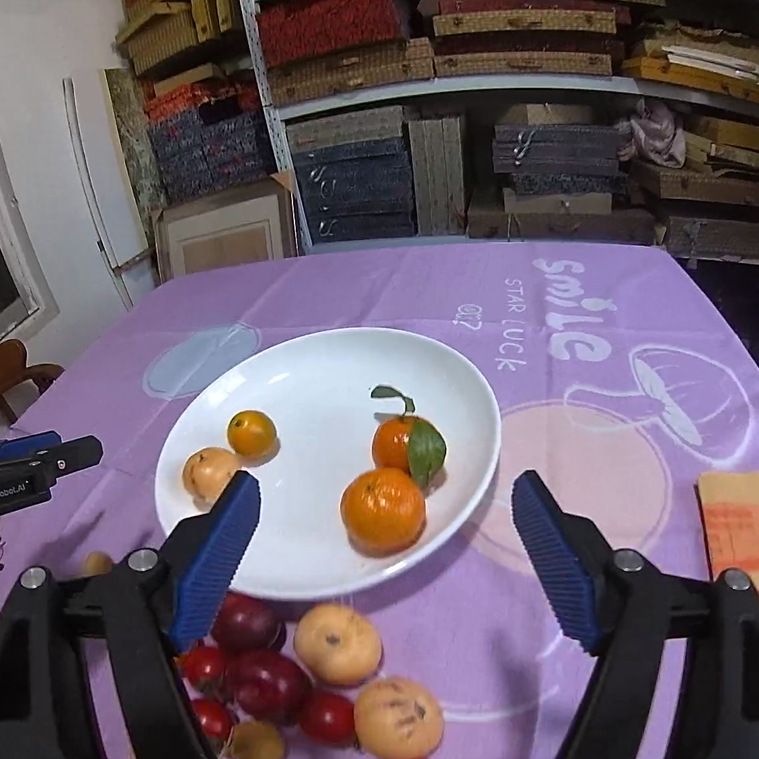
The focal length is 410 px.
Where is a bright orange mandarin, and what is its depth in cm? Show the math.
Location: (382, 507)
Edge pixels: (344, 524), (424, 497)
Span in the image = √((424 - 344)² + (524 - 497)²) = 84 px
Physical span ≈ 4.7 cm
Distance = focal length × physical span / span in the image = 410 × 4.7 / 84 = 22.9 cm
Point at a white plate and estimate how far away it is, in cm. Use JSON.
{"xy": [314, 382], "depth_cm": 37.1}
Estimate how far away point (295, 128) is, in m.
1.192
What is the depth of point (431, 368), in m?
0.338
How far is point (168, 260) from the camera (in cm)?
144.8
